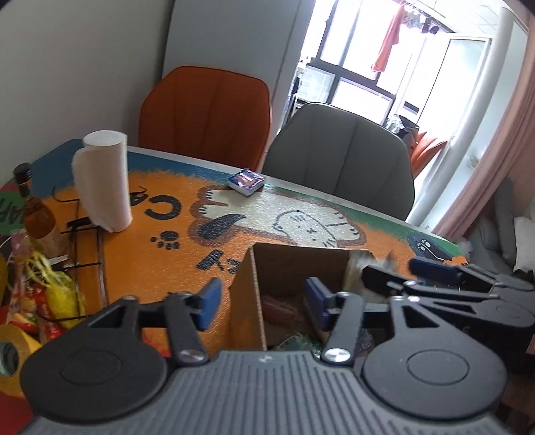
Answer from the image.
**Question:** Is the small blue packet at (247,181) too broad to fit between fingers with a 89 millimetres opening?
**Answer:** No

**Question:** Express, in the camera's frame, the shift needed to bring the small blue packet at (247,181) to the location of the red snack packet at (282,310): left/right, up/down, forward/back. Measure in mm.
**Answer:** 56 millimetres right, 187 millimetres down, 209 millimetres back

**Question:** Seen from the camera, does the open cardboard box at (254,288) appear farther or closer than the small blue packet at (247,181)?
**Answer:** Closer

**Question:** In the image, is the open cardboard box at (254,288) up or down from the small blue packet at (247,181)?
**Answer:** Down

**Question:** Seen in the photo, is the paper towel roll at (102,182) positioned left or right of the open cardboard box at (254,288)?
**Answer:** Left

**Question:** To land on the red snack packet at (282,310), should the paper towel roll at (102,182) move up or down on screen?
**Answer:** Down

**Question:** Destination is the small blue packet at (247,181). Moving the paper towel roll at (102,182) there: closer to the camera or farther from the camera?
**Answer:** Farther

